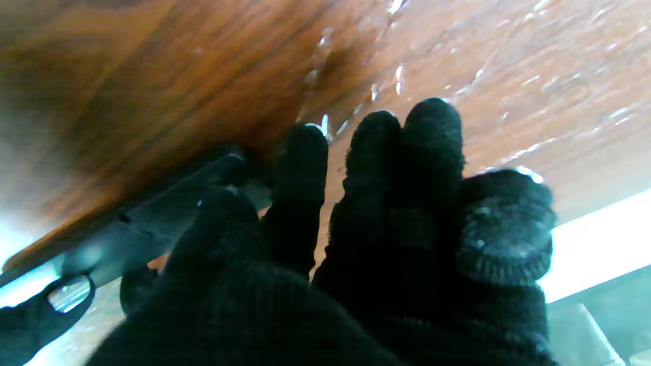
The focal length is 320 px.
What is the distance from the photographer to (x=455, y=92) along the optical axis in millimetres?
139

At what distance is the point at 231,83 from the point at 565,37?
0.13m

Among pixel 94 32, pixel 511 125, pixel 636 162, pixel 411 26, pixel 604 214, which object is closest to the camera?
pixel 94 32

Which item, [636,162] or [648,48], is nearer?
[648,48]

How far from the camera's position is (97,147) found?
11.0cm

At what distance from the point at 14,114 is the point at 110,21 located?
0.04 meters

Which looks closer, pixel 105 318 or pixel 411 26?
pixel 411 26

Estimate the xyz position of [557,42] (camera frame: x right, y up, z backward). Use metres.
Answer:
(0.094, 0.057, -0.130)

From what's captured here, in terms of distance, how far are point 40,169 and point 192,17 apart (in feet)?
0.27

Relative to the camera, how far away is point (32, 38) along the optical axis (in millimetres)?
76

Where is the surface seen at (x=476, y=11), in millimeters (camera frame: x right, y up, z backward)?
(50, 57, -106)

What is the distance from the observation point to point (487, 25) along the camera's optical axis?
0.368ft

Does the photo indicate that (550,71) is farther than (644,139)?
No

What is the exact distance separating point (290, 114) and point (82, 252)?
0.12 metres

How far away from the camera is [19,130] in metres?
0.10

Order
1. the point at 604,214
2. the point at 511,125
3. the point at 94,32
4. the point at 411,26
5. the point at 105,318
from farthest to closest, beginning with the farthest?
1. the point at 604,214
2. the point at 105,318
3. the point at 511,125
4. the point at 411,26
5. the point at 94,32

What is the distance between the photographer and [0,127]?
3.64 inches

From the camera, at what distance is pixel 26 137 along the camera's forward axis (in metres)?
0.10

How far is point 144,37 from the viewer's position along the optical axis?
8.3 cm

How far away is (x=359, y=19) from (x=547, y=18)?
0.07 metres

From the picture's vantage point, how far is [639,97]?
0.608 ft

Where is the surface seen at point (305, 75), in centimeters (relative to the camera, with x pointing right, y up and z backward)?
(-0.7, 3.7, -10.9)

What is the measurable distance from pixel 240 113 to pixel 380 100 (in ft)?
0.18
